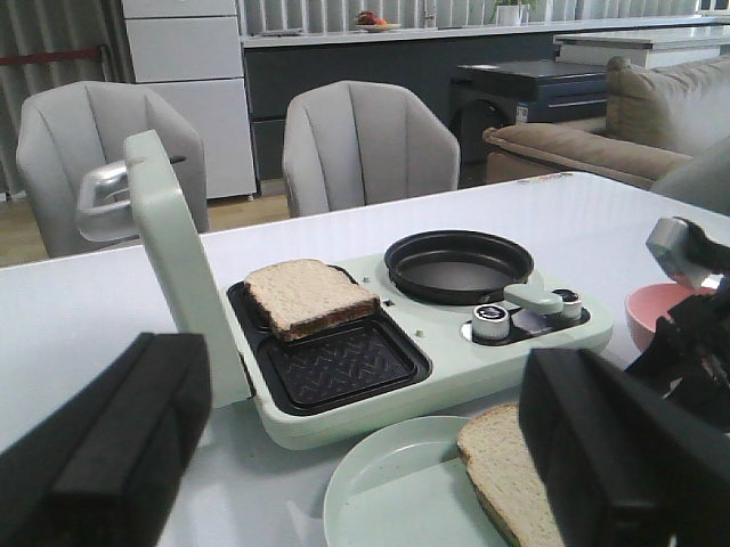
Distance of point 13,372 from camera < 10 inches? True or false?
false
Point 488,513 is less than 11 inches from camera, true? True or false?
false
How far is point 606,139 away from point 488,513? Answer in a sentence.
The distance is about 62.8 inches.
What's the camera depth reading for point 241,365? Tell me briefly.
14.8 inches, roughly.
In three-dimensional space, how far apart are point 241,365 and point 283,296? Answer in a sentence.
The distance is about 7.2 inches.
